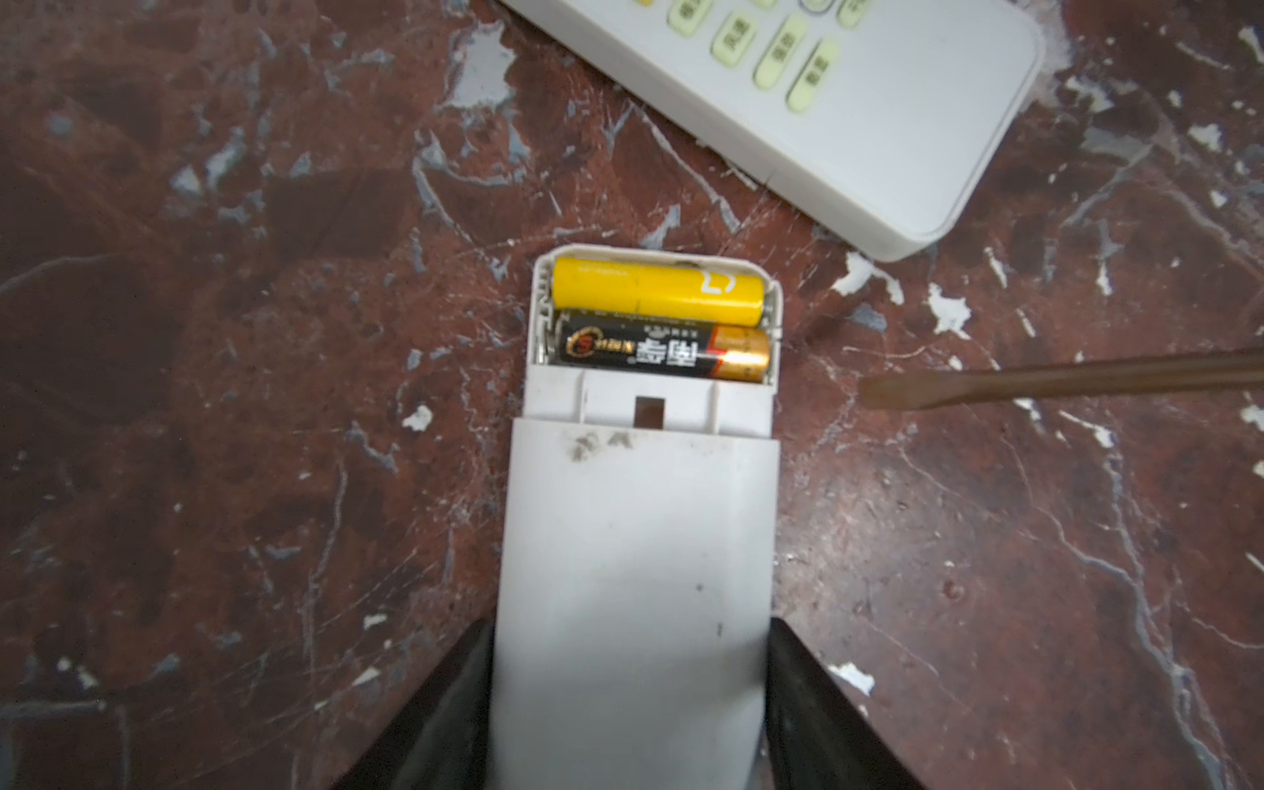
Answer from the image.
Q1. Were the photo printed and hung upside down on a wall, which of the yellow battery located at (673,291) or the white remote control located at (858,100) would be seen nearer the floor?
A1. the white remote control

Q2. If you crop this photo a little at a time from the bottom edge, which of the yellow battery located at (673,291) or the white remote control located at (858,100) gets cut off first?
A2. the yellow battery

Q3. Is the pixel column number of the white remote control located at (858,100) lower than that of the image's centre column?
A3. no

